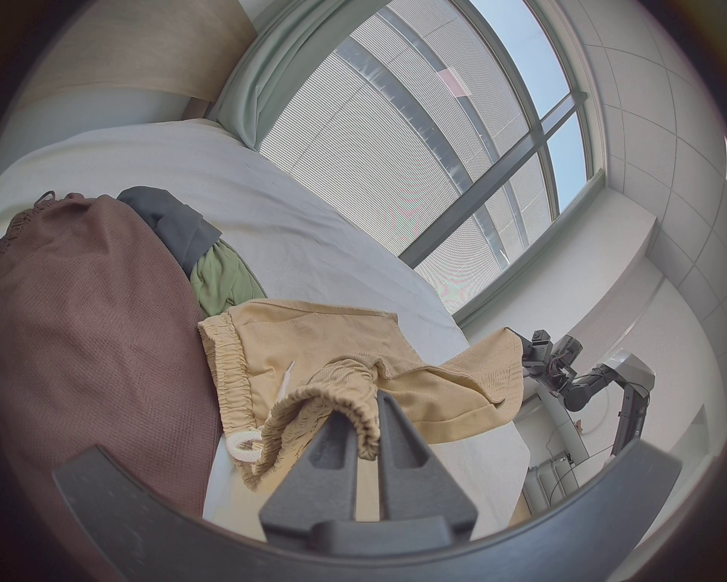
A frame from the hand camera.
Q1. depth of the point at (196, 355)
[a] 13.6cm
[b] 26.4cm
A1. a

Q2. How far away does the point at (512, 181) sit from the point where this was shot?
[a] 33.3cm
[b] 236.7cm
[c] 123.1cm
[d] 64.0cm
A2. c

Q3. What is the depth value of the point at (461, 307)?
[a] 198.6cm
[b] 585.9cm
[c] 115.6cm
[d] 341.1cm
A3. a

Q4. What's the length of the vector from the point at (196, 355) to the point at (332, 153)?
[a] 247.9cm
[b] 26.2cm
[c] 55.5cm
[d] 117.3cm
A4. d

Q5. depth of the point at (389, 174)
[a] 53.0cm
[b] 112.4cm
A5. b

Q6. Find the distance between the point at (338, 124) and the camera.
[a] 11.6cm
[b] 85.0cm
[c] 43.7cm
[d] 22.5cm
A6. b

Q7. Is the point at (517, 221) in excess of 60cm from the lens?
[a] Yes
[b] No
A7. a

